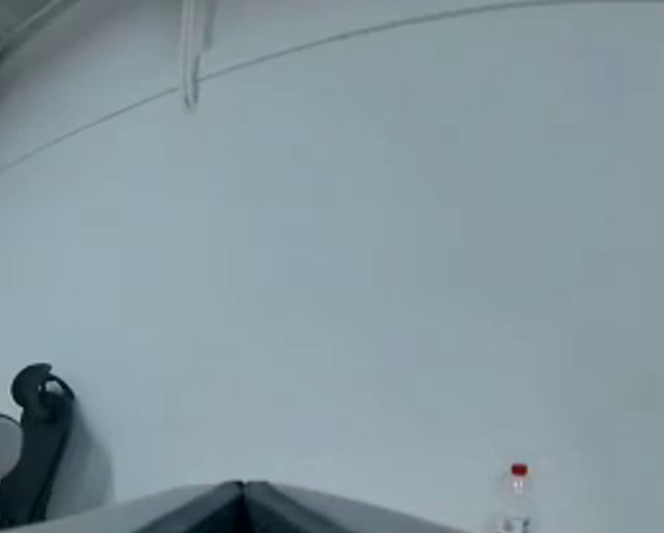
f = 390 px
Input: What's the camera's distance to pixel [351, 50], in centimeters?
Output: 109.3 cm
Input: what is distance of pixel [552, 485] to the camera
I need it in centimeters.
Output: 70.3 cm
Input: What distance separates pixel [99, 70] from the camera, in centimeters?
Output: 146.8 cm
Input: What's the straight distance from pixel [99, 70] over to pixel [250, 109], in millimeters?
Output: 951 mm
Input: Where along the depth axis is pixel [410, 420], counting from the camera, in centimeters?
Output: 81.2 cm
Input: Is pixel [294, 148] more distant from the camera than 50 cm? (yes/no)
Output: Yes
